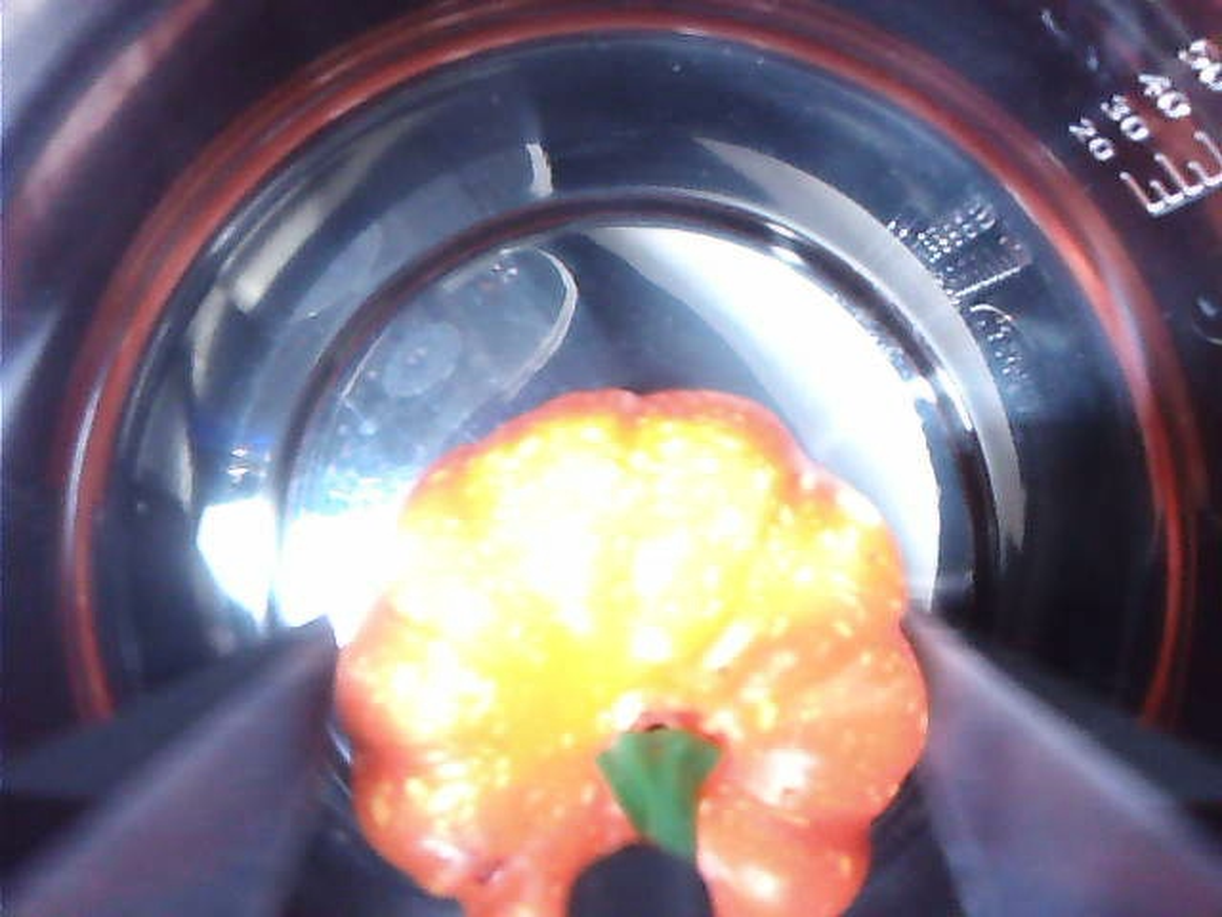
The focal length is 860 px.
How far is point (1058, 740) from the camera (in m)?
0.078
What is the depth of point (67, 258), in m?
0.115
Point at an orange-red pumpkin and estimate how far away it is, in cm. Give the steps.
Position in the image: (631, 554)
Edge pixels: (340, 653), (913, 653)
Size in pixels = 913 - 340 = 573 px
True size: about 6.6 cm
Distance from the camera = focal length * true size / size in pixels = 860 * 6.6 / 573 = 9.9 cm
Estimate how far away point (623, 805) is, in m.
0.092
